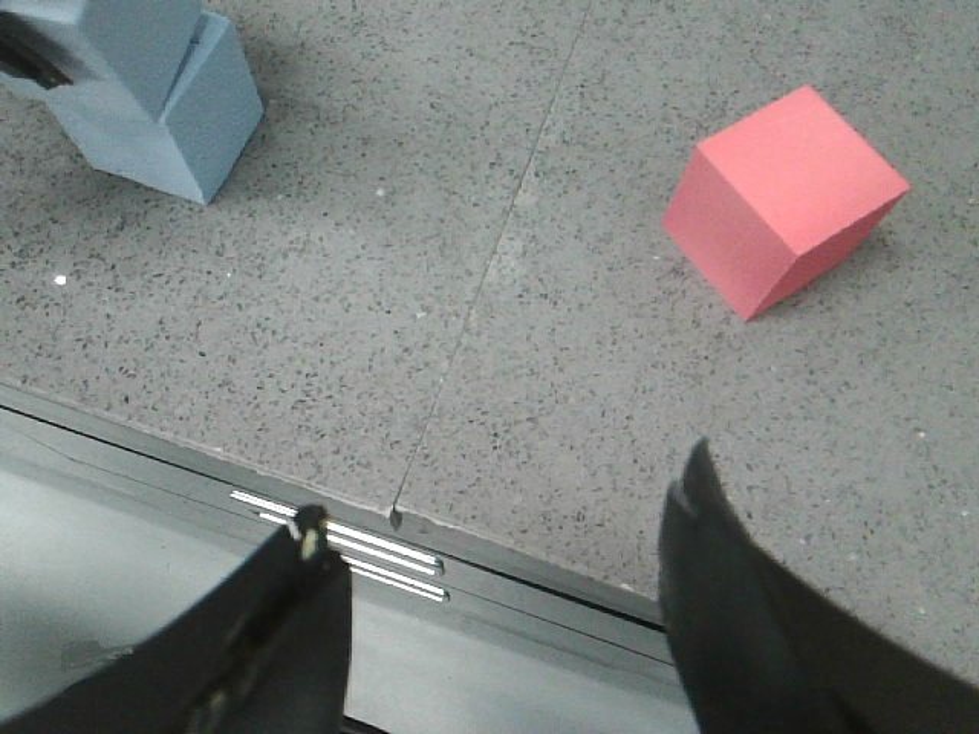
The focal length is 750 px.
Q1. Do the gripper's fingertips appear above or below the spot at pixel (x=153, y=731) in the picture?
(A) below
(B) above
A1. B

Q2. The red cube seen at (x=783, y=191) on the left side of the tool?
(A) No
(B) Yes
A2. A

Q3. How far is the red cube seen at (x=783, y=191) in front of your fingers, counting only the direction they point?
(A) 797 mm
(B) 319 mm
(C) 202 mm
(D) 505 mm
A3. C

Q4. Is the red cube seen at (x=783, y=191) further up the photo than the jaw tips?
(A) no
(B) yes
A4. B

